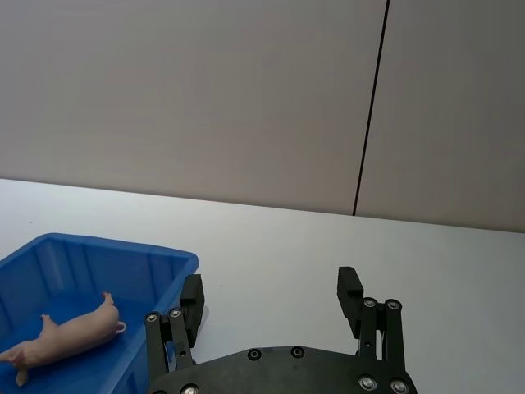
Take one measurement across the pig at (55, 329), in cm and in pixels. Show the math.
Actual size: about 4.3 cm
Endpoints: (48, 315), (70, 356)
Size in the image = sqrt((70 - 48)^2 + (356 - 315)^2) = 47 px
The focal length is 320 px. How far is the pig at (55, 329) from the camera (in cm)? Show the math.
Distance from the camera = focal length * actual size / size in the image = 320 * 4.3 / 47 = 29.3 cm
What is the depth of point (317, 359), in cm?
10.1
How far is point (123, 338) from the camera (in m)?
0.312
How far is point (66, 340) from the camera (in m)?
0.278
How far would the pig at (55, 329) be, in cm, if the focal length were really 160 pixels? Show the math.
Distance from the camera = focal length * actual size / size in the image = 160 * 4.3 / 47 = 14.6 cm
